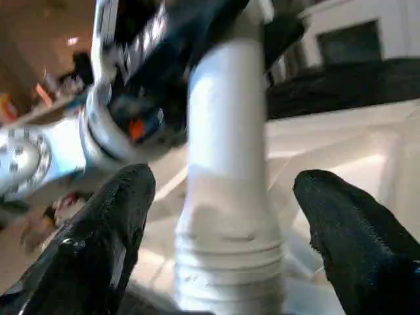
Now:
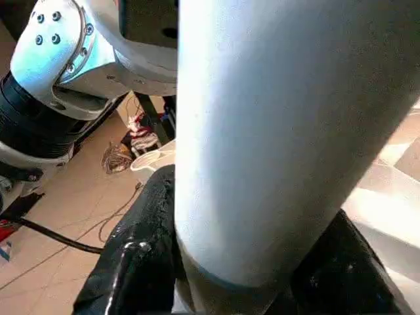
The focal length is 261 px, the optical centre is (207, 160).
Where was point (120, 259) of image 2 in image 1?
on the gripper
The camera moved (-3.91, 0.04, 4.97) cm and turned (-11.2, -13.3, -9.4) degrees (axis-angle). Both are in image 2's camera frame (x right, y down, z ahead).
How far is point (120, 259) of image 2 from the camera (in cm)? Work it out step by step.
In image 1: it moves with the camera, so can't triangulate
Depth: about 6.3 cm
